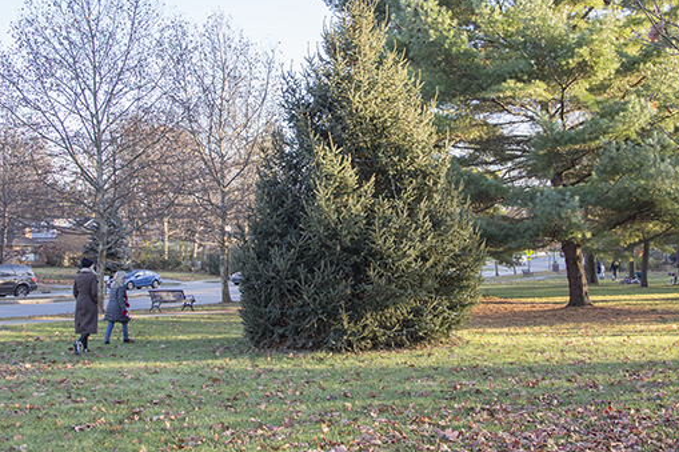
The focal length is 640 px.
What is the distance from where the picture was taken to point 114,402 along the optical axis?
798cm

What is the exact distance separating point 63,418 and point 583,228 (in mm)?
14405

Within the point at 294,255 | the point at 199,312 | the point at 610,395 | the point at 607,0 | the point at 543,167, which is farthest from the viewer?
the point at 199,312

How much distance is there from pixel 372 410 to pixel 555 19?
44.2ft

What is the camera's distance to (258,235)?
12.5 m

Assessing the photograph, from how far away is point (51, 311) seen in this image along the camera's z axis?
85.7ft

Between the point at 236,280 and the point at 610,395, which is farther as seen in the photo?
the point at 236,280

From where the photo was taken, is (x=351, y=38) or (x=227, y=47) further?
(x=227, y=47)

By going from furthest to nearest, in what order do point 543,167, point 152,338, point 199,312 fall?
point 199,312 → point 543,167 → point 152,338

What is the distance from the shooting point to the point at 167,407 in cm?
762

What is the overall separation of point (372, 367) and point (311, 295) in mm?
1948

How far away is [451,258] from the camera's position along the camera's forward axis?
12.8 metres

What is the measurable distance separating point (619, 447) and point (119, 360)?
343 inches

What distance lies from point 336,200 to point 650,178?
10.0 metres

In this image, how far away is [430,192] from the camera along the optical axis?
1275cm

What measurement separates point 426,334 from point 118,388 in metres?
5.95

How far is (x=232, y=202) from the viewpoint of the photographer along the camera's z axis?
89.6 feet

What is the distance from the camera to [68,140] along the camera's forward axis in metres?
21.2

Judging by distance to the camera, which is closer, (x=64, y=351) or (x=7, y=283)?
(x=64, y=351)

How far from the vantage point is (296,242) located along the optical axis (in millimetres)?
11946

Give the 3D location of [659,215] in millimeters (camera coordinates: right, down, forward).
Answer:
(9868, -341, 19584)

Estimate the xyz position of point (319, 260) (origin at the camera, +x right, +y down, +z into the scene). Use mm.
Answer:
(-362, 623, 11853)

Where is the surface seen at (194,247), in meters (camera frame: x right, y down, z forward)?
(-13.23, 1.87, 59.04)
